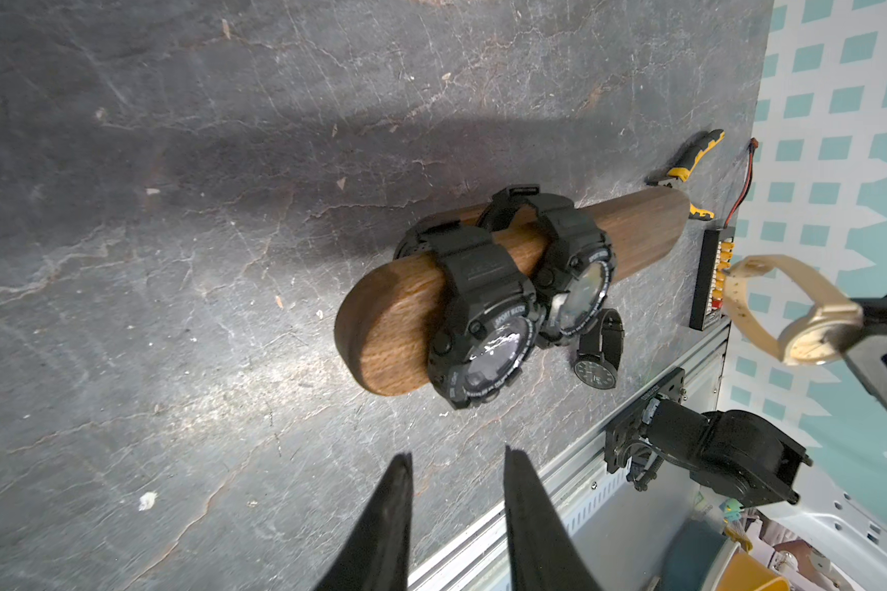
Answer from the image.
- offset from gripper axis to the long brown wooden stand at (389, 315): left by 23 mm and up by 26 mm
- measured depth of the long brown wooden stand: 116 mm
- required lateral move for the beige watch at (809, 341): right
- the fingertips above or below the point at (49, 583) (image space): above
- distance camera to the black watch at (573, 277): 148 mm
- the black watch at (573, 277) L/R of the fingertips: right
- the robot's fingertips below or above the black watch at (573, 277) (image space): below
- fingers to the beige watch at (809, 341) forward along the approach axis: 79 mm
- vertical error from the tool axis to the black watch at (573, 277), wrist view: up by 22 mm
